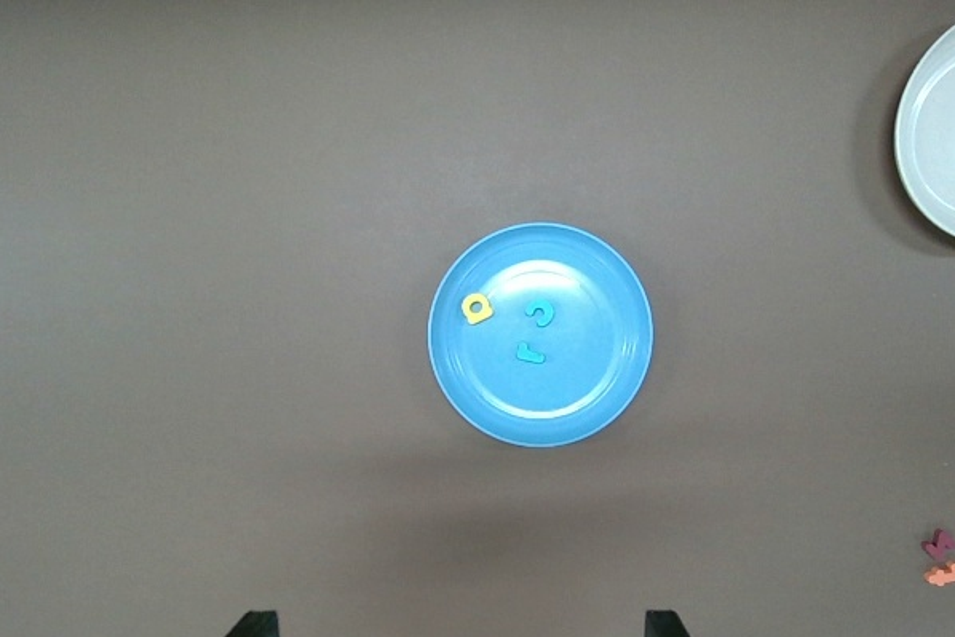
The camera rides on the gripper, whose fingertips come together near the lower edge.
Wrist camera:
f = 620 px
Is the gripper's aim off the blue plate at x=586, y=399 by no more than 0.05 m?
no
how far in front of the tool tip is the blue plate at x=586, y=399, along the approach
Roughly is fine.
about 0.41 m
